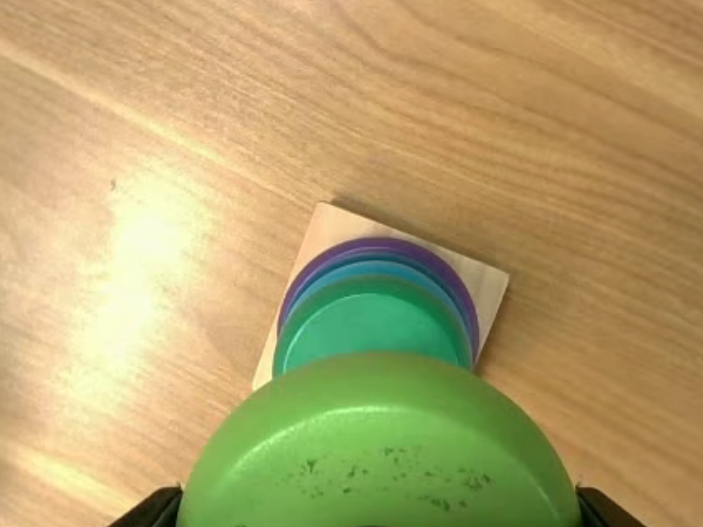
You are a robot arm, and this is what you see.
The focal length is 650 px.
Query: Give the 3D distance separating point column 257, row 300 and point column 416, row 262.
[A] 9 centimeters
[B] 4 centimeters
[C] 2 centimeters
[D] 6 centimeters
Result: A
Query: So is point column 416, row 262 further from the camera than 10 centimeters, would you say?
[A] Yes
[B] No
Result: A
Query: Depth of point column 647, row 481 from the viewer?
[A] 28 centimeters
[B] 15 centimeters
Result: A
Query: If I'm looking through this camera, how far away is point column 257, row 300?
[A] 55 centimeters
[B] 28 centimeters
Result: B
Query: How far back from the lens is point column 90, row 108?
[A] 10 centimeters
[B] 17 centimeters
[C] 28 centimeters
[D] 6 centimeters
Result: C
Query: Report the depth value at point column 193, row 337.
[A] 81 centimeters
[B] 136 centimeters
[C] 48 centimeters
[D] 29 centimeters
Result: D
